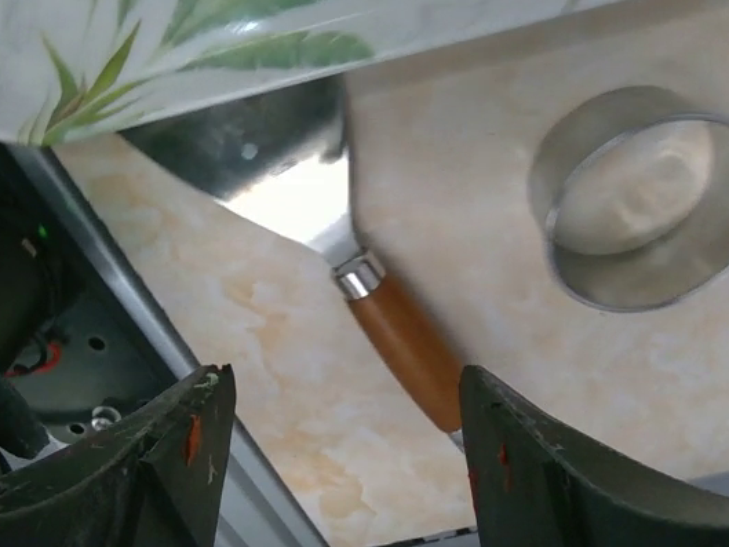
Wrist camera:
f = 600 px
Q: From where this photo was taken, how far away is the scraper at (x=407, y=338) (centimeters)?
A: 23.4
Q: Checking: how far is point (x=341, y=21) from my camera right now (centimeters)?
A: 18.5
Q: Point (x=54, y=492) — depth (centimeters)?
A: 7.2
